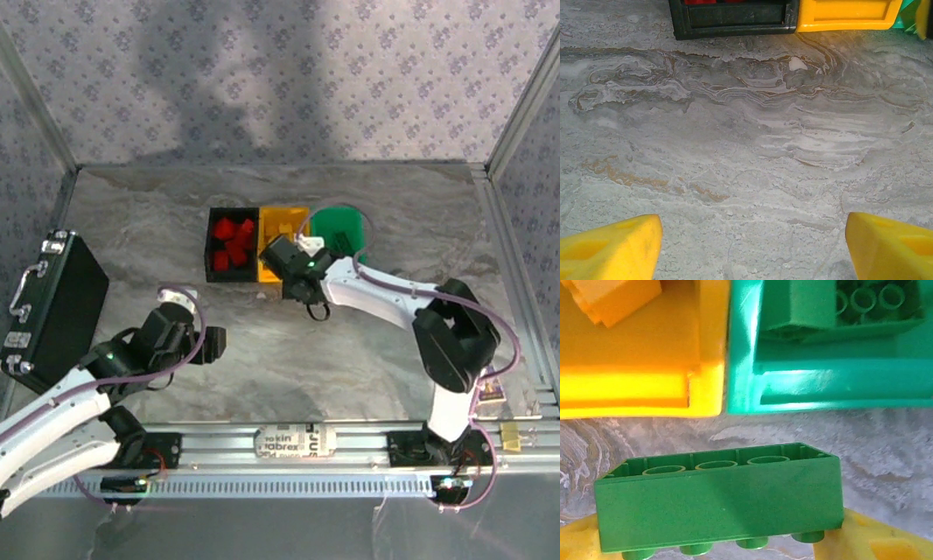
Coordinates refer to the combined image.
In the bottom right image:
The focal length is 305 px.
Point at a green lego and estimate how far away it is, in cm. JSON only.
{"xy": [717, 506], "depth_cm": 7.6}
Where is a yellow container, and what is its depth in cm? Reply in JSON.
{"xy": [596, 389], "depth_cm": 13.2}
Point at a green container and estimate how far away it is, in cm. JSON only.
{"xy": [838, 385], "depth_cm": 13.5}
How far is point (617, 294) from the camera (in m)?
0.15
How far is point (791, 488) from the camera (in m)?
0.08
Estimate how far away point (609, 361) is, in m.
0.17
